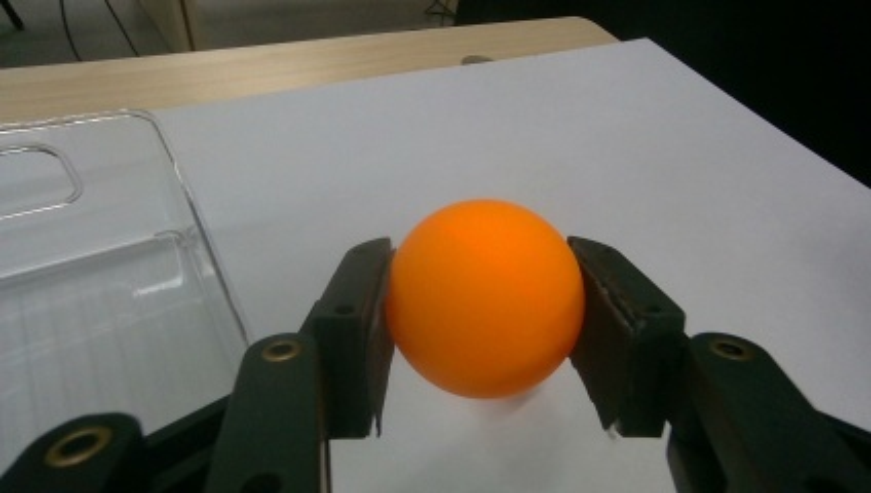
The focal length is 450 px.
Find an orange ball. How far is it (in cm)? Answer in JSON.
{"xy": [485, 290], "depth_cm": 6.9}
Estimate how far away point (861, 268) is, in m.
0.354
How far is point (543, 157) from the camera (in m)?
0.356
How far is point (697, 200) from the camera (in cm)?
36.4
